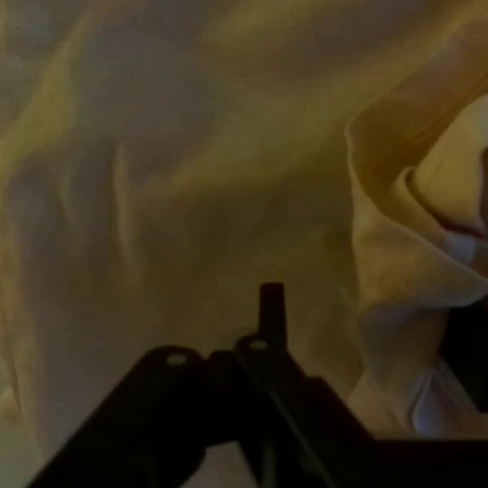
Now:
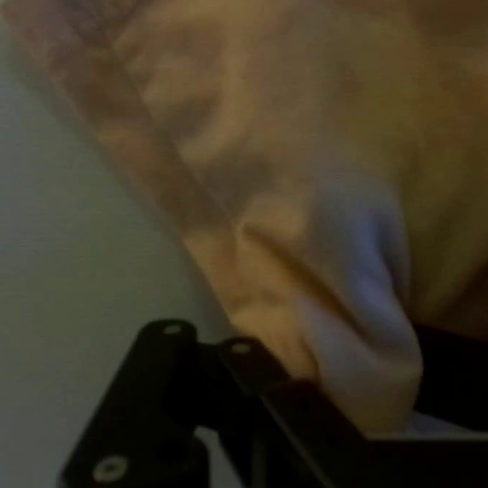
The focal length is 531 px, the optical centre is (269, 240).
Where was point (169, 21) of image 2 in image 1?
out of view
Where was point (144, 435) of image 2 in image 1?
on the gripper
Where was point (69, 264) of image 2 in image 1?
out of view
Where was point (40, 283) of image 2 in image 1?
out of view
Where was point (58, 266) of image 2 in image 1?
out of view
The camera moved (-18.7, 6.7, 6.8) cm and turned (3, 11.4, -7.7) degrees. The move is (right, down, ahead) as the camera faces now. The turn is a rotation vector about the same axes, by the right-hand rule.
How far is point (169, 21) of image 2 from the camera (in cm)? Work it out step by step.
In image 1: out of view, so can't triangulate
Depth ≈ 13.2 cm
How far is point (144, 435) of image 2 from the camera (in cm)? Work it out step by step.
In image 1: it moves with the camera, so can't triangulate
Depth ≈ 9.1 cm
